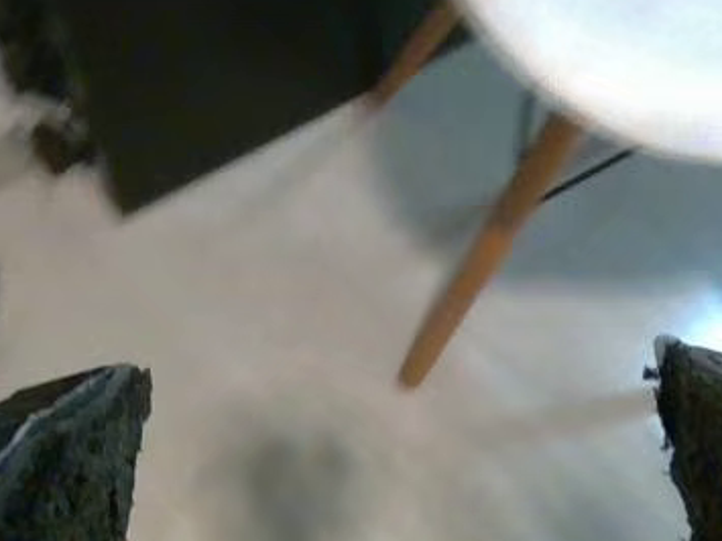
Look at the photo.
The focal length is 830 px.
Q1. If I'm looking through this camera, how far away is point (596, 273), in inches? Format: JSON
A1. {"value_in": 34.1}

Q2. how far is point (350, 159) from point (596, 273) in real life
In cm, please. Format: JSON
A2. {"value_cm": 28.6}

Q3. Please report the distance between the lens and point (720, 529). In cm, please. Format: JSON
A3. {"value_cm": 8.9}

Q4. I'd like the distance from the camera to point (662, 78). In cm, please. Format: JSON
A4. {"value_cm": 40.5}

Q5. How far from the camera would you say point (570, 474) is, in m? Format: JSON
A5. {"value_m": 0.748}

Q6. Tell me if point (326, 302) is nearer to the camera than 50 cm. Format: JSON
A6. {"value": false}

